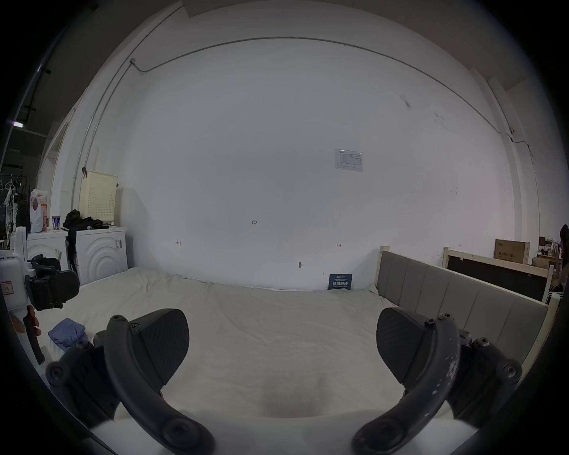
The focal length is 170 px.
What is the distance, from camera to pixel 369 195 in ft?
3.76

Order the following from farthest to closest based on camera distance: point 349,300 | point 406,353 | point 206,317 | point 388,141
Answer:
1. point 388,141
2. point 349,300
3. point 206,317
4. point 406,353

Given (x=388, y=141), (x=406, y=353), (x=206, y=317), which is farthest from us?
(x=388, y=141)

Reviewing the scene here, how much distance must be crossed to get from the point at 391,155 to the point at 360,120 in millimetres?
382

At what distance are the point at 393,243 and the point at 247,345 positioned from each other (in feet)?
4.00

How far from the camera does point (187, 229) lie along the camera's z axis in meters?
1.19

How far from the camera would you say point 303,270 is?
46.07 inches

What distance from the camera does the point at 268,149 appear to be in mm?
1151

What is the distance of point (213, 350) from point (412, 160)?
184.2 cm

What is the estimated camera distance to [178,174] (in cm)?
117.5

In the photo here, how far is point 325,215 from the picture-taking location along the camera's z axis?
1159 mm

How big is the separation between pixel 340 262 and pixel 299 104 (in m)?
1.29

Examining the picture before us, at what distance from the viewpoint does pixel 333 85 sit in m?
1.11

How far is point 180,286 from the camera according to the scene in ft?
3.09

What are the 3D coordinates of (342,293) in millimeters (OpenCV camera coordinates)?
(400, 450, 1062)

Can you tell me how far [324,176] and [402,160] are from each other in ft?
2.43

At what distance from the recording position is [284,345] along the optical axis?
536 mm

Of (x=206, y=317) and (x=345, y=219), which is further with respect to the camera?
(x=345, y=219)

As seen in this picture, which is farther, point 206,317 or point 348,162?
point 348,162

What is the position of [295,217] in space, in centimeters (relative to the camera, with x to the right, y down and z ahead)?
(7.5, -7.0, 116.4)

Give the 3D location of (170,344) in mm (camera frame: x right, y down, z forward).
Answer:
(-60, 61, 60)

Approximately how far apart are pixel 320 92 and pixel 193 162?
4.021ft

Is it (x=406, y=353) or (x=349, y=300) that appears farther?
(x=349, y=300)
